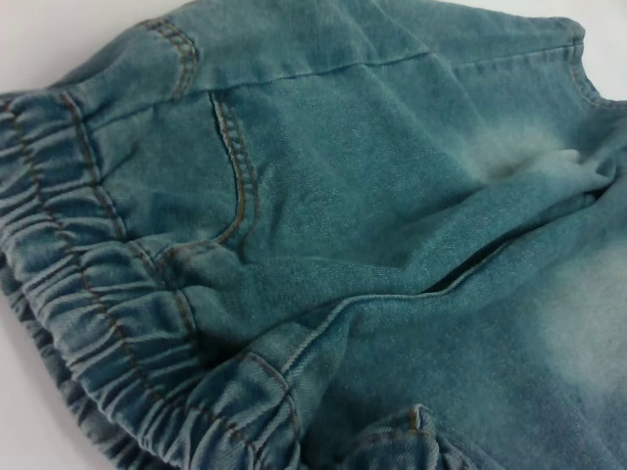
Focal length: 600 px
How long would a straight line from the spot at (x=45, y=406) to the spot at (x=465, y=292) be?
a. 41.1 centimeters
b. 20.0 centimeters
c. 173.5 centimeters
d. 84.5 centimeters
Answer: b
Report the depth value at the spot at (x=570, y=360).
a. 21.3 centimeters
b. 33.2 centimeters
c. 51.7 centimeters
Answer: b
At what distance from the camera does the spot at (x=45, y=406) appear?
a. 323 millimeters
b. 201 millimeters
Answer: b
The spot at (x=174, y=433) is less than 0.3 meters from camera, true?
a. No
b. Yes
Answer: b
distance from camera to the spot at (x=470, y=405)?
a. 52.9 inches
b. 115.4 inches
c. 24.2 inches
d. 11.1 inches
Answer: d
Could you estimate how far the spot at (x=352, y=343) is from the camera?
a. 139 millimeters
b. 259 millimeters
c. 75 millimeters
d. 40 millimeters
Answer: b
